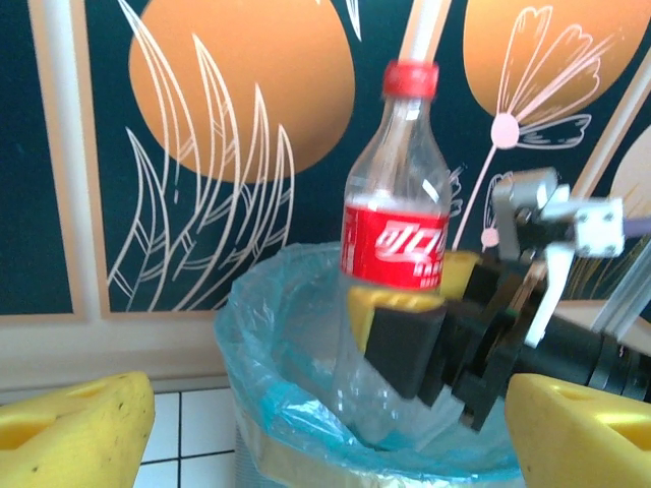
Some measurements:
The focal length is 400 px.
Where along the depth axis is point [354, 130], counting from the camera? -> I'd estimate 47.6 cm.
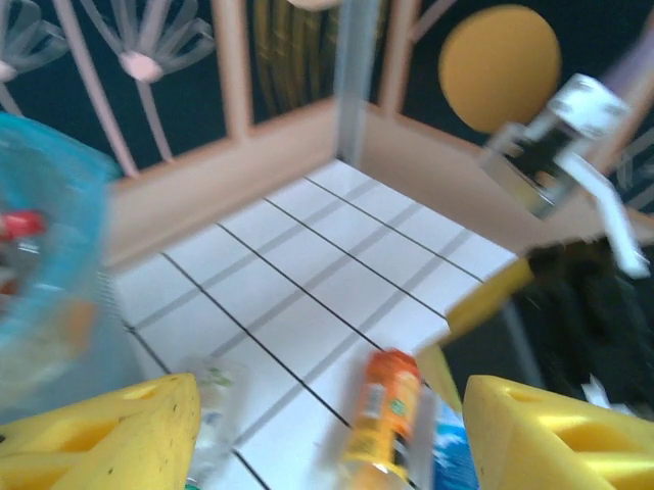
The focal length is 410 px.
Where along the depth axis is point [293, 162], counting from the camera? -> I'd estimate 78.7 cm.
